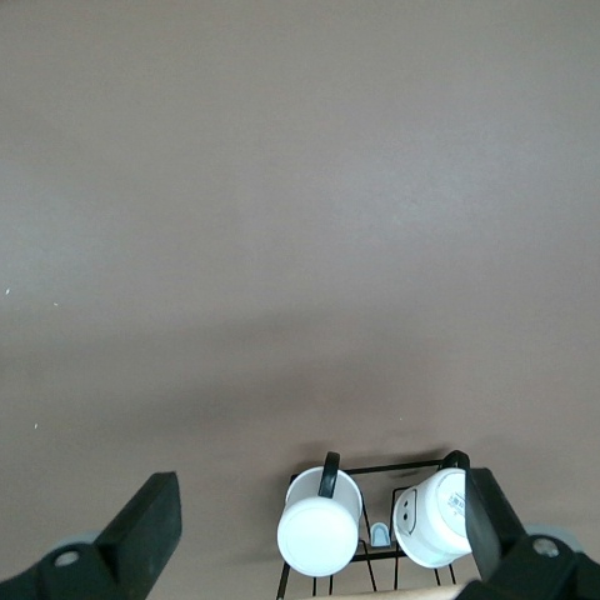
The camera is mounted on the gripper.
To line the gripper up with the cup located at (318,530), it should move 3 centimeters left and 22 centimeters down.
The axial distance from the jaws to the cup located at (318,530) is 32 centimeters.
